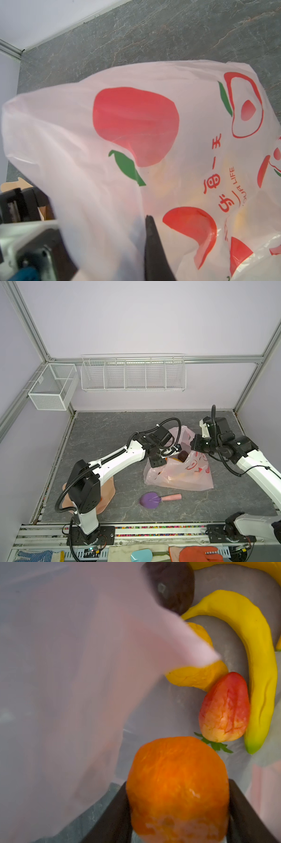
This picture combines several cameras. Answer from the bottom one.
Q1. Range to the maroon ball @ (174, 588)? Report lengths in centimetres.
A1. 15.4 cm

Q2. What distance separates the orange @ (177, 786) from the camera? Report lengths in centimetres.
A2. 6.9 cm

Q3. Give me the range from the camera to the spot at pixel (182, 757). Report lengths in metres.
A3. 0.074 m

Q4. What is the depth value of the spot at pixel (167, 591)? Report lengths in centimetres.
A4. 15.6 cm

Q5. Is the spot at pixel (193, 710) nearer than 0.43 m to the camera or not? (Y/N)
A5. Y

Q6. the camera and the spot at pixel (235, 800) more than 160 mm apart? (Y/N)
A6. N

